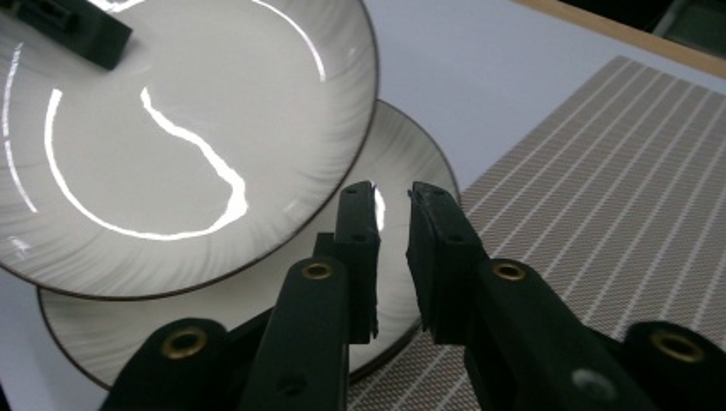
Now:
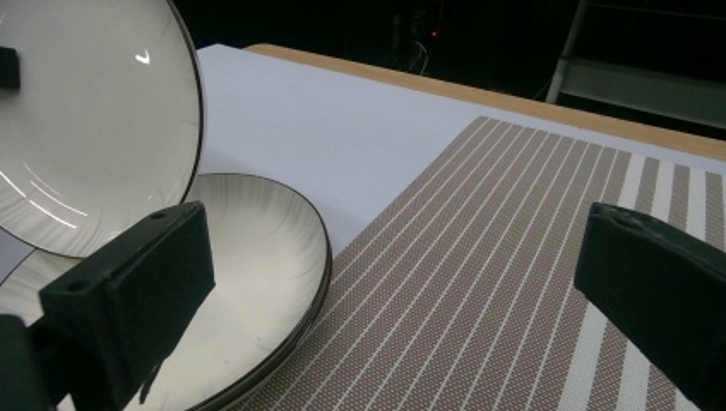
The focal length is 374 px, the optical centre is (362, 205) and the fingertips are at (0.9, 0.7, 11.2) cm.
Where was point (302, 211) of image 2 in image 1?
[431, 157]
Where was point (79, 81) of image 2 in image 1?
out of view
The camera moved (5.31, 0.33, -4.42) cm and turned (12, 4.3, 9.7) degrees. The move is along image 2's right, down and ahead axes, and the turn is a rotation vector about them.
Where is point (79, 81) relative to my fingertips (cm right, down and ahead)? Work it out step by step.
Match in image 1: out of view, so can't triangulate
Depth ≈ 21.8 cm
Right of the camera ≈ -16.7 cm
Down from the camera ≈ -7.3 cm
From the fingertips = (right, down, depth) − fingertips = (-16.7, -7.3, 21.8) − (0.9, 0.7, 11.2) = (-17.6, -8.0, 10.6) cm
Would closing now pinch that exact spot? no
